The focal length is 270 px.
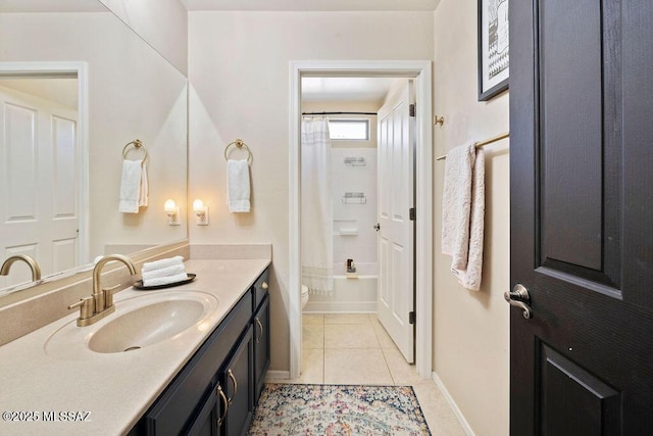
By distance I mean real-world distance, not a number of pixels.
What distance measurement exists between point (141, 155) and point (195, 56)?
0.86 m

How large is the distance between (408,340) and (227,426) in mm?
1396

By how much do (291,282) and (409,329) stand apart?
951mm

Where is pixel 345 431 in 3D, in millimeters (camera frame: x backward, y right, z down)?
(-1449, 100, 1133)

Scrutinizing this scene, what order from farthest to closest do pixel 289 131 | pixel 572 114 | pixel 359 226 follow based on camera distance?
1. pixel 359 226
2. pixel 289 131
3. pixel 572 114

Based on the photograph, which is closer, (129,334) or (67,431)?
(67,431)

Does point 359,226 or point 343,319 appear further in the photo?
point 359,226

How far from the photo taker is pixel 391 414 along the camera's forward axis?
157cm

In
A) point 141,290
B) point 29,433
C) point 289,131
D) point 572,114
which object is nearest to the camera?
point 29,433

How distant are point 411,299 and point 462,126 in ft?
4.03

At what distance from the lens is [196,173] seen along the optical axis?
187 centimetres

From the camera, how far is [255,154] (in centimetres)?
185

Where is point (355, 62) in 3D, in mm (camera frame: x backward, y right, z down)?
(-1806, 193, -1027)

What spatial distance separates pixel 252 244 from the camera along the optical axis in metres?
1.86

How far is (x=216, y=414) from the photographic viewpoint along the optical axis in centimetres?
94

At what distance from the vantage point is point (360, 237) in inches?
135

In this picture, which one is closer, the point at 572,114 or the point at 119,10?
the point at 572,114

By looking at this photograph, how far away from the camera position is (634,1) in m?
0.51

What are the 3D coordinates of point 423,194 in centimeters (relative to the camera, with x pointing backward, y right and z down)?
(-183, 66, -16)

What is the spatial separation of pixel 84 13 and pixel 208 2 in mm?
901

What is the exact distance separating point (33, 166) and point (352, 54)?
1.73 metres

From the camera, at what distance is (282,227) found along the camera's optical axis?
1.87 metres

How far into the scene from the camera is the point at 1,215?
0.79 m
